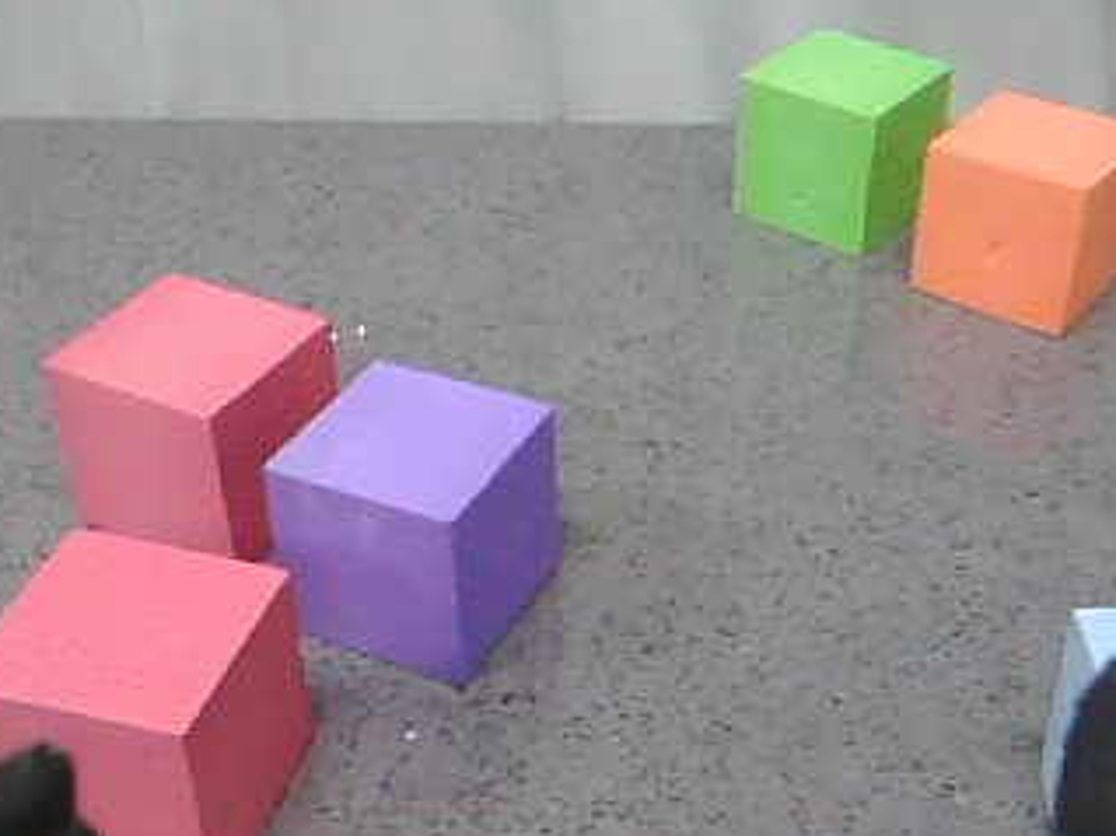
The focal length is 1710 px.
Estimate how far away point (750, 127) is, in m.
0.68
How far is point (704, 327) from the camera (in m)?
0.64
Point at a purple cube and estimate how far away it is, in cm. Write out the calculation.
Pixel: (414, 498)
Edges: (366, 650), (457, 382)
Size in the image = sqrt((457 - 366)**2 + (650 - 382)**2) = 283 px
Real size ~ 8.1 cm
Depth = focal length * real size / size in the image = 1710 * 8.1 / 283 = 48.9 cm
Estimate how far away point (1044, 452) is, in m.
0.57
